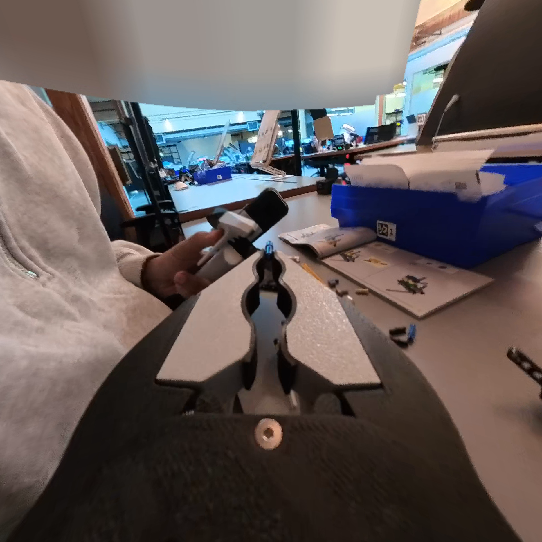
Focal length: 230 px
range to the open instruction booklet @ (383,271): 34 centimetres
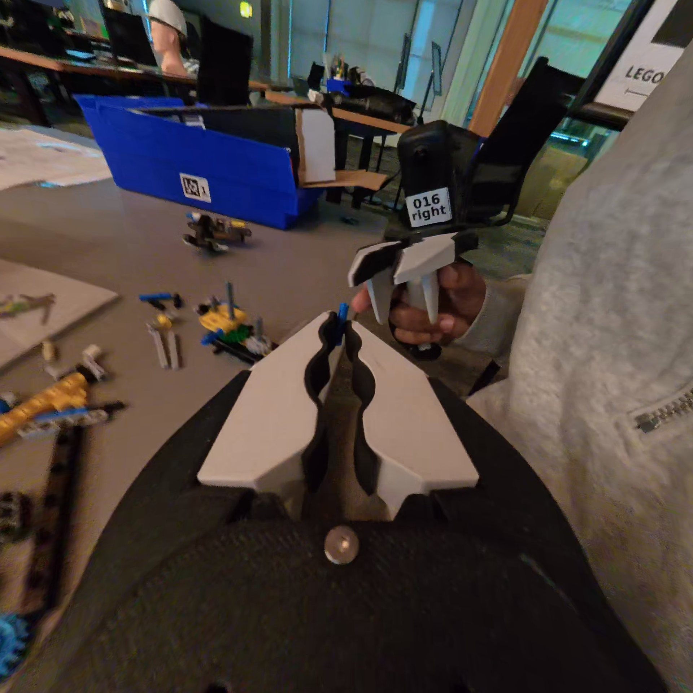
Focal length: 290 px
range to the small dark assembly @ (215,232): 35 centimetres
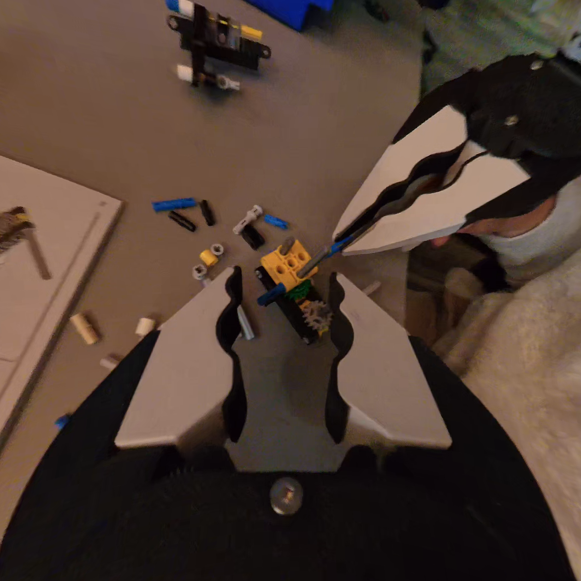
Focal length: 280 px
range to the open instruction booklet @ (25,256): 14 centimetres
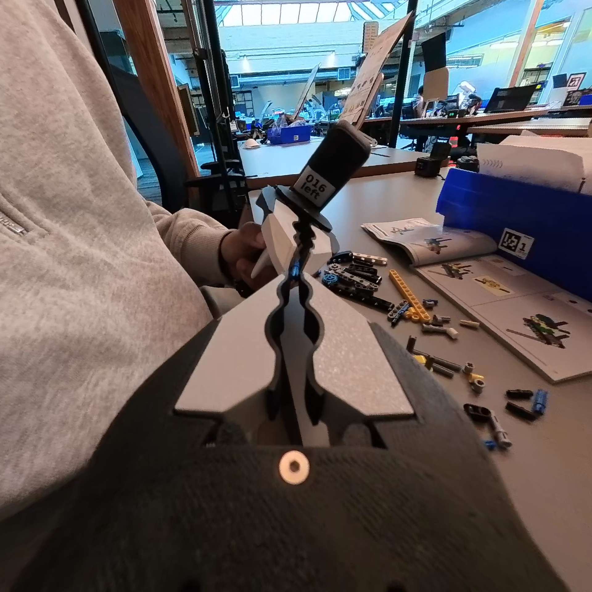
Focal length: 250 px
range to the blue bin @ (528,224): 30 centimetres
